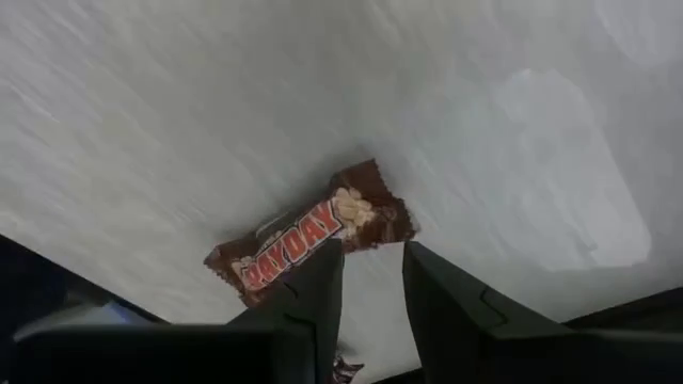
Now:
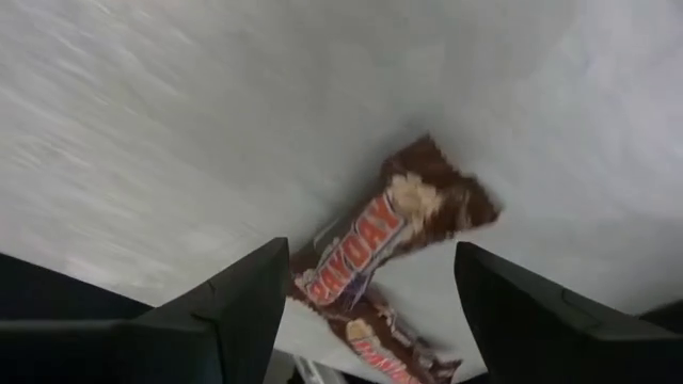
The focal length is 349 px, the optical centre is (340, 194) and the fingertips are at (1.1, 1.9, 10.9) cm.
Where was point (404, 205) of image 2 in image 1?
[344, 213]
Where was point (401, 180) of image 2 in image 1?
[345, 192]
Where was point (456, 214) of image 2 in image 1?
[383, 228]
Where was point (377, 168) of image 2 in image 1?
[325, 178]
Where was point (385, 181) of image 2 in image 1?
[332, 190]
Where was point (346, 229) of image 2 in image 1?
[289, 225]
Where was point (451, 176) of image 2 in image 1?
[385, 197]
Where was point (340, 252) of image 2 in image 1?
[281, 244]
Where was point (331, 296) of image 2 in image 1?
[264, 281]
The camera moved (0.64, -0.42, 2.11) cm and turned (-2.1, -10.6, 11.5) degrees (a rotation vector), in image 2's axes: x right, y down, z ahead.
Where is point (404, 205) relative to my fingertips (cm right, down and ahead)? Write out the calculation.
Match in image 1: (344, 213)
Lens distortion: small
With the camera's turn undone = (344, 213) rotated by (2.1, 10.6, -11.5) degrees = (412, 193)
Shift in y = 193 - 205 = -12 px
Pixels from centre = 193 - 194 = -1 px
Depth = (focal length × move down - pixels from centre × move ahead) / shift = (349 × (-0.42) - (-1) × 2.11) / (-12) = (-146.58 - (-2.11)) / (-12) = -144.47 / (-12) = 12.0 cm
Right of the camera = (x - centre x) × depth / focal length = (404 - 340) × 12.0 / 349 = 2.2 cm
Down from the camera = (y - centre y) × depth / focal length = (205 - 194) × 12.0 / 349 = 0.4 cm
From the fingertips = (right, down, depth) - fingertips = (2.2, 0.4, 12.0) - (1.1, 1.9, 10.9) = (1.1, -1.5, 1.1) cm
Between the fingers? no
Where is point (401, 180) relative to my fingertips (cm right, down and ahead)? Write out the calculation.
Match in image 1: (345, 192)
Lens distortion: small
With the camera's turn undone = (345, 192) rotated by (2.1, 10.6, -11.5) degrees = (408, 172)
Shift in y = 172 - 180 = -8 px, too small to triangulate
Depth ≈ 11.5 cm
Right of the camera = (x - centre x) × depth / focal length = (401 - 340) × 11.5 / 349 = 2.0 cm
Down from the camera = (y - centre y) × depth / focal length = (180 - 194) × 11.5 / 349 = -0.5 cm
From the fingertips = (right, down, depth) - fingertips = (2.0, -0.5, 11.5) - (1.1, 1.9, 10.9) = (0.9, -2.4, 0.6) cm
Between the fingers? no
